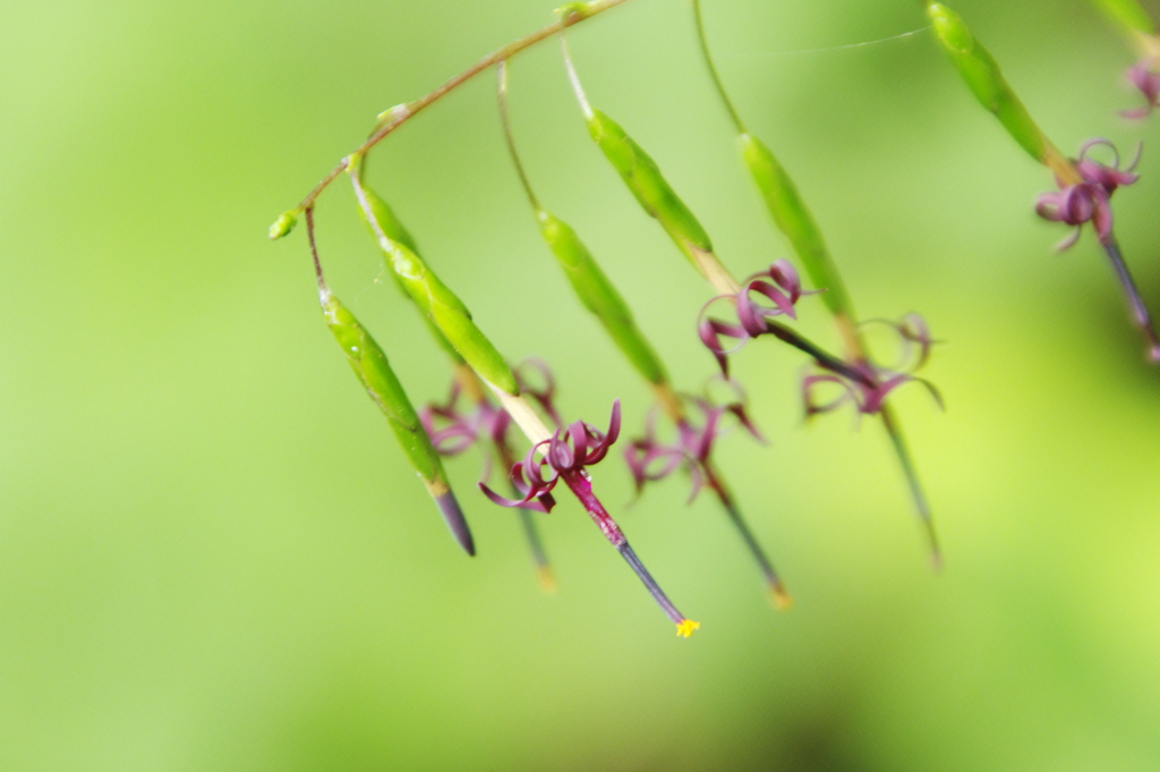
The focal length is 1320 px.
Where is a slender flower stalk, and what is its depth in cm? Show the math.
Pixel: (632, 346)
Endpoints: (497, 67), (785, 607)
Apparent size = √((785 − 497)² + (607 − 67)²) = 612 px
Real size ≈ 2.4 cm
Distance from the camera = focal length × real size / apparent size = 1320 × 2.4 / 612 = 5.2 cm
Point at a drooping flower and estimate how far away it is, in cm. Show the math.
Pixel: (494, 437)
Endpoints: (460, 372), (552, 590)
Apparent size = √((552 − 460)² + (590 − 372)²) = 237 px
Real size ≈ 1.0 cm
Distance from the camera = focal length × real size / apparent size = 1320 × 1.0 / 237 = 5.6 cm
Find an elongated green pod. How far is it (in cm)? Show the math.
Pixel: (395, 408)
Endpoints: (324, 288), (475, 552)
Apparent size = √((475 − 324)² + (552 − 288)²) = 304 px
Real size ≈ 1.1 cm
Distance from the camera = focal length × real size / apparent size = 1320 × 1.1 / 304 = 4.8 cm
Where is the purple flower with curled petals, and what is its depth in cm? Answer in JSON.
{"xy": [559, 463], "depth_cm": 4.8}
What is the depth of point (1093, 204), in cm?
5.0
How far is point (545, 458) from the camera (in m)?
0.05
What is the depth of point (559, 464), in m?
0.05
